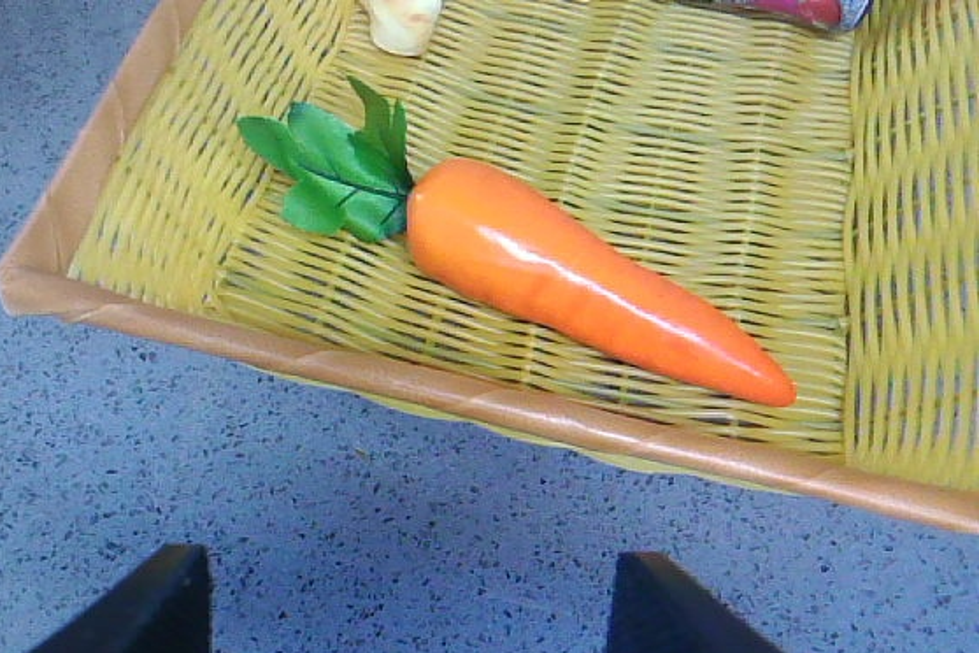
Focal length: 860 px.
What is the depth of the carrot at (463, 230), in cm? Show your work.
True span ≈ 18.9 cm
Edges: (266, 118), (768, 404)
Apparent span = √((768 − 266)² + (404 − 118)²) = 578 px
Distance = focal length × true span ÷ apparent span = 860 × 18.9 ÷ 578 = 28.1 cm
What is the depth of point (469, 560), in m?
0.275
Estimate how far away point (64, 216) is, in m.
0.234
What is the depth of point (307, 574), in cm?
27.1
